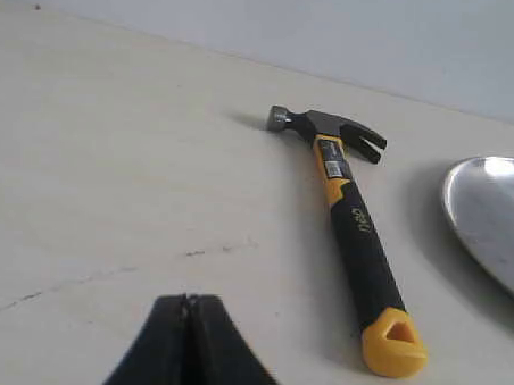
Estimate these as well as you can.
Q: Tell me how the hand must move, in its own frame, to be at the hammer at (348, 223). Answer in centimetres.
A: 11.6 right, 9.4 down and 26.9 forward
